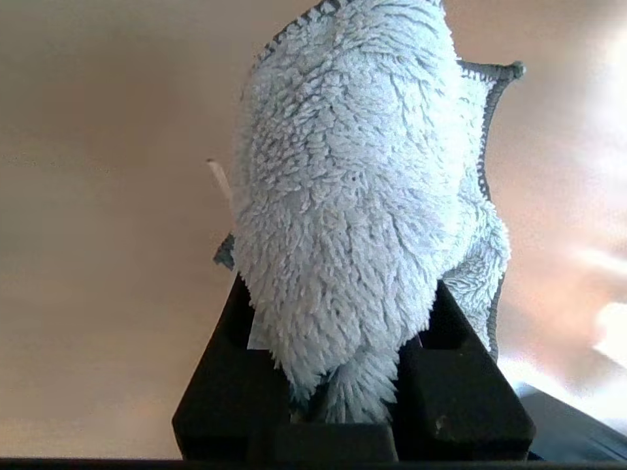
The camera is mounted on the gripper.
Input: Report the depth value at the spot at pixel (551,80). (in cm) Leave out the unit.
Output: 46.9
Input: How much deeper does the spot at pixel (30,326) sit in the image than the spot at pixel (35,59) in cm? Leave out the unit.
Output: 5.1
Input: So how far is the spot at pixel (551,80) from the spot at pixel (30,326) in cm? Leave out the unit.
Output: 52.5
Input: Range to the spot at pixel (120,211) in cm? Leave out the unit.
Output: 24.6
Input: Camera-wise, the spot at pixel (104,416) or the spot at pixel (48,65), which is closer?
Output: spot at pixel (48,65)
Input: Find the depth of the spot at pixel (112,409). (in cm) Leave out the unit.
Output: 29.6
Input: What distance separates the spot at pixel (120,211) from the spot at pixel (48,65) in cm? Leave out the unit.
Output: 8.5
